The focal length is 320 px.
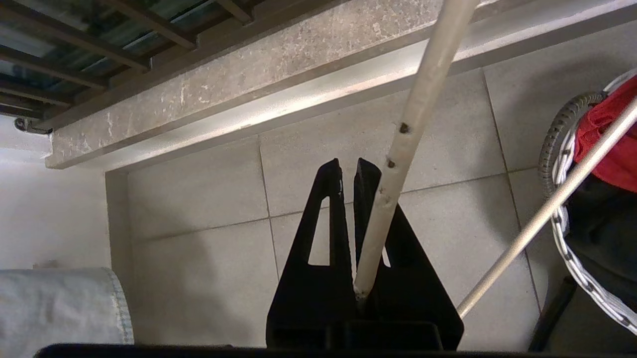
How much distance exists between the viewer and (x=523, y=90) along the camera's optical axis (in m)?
0.682

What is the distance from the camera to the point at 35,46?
1.919 ft

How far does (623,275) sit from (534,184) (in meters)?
0.354

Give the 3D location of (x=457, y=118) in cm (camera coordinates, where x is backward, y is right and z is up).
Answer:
(-73.3, 31.6, 14.3)

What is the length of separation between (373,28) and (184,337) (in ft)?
3.491

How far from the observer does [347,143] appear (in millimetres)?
835

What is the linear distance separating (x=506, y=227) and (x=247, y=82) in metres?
0.616

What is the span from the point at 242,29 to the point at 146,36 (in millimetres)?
190

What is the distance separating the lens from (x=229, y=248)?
0.983m

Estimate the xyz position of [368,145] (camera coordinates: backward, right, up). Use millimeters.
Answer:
(-813, 123, 91)

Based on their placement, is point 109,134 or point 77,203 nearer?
point 109,134

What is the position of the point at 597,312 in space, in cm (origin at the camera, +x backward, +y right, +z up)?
(-59.7, 52.3, -24.6)

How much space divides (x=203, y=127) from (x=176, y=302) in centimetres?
61.0

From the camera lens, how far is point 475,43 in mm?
633

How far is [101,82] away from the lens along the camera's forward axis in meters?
0.696

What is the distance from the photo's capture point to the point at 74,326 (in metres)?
0.482

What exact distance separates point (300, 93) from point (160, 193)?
0.661 m

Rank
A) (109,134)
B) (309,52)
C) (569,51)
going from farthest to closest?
(109,134) > (569,51) > (309,52)

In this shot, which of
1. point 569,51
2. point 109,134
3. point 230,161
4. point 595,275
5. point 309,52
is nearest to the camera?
point 595,275

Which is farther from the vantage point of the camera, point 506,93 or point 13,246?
point 13,246

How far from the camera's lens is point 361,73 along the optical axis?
2.230ft

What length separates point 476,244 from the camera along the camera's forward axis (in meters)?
0.711

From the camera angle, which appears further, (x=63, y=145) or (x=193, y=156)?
(x=193, y=156)
